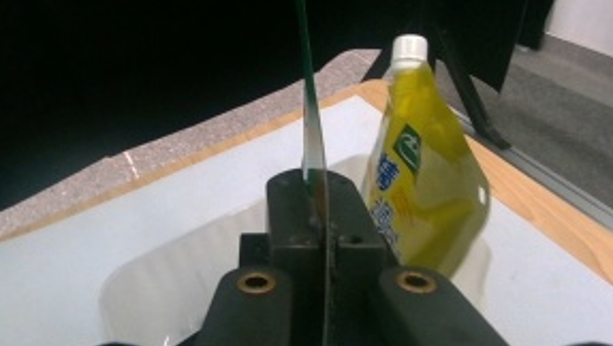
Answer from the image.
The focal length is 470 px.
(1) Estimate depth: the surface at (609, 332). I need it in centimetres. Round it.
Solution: about 35 cm
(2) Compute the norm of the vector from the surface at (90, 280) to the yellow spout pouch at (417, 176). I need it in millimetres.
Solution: about 326 mm
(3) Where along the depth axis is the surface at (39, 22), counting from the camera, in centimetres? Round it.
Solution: about 105 cm
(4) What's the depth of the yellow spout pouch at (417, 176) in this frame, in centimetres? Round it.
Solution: about 25 cm
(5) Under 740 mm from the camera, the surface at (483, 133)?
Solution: no
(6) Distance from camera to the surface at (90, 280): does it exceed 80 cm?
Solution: no
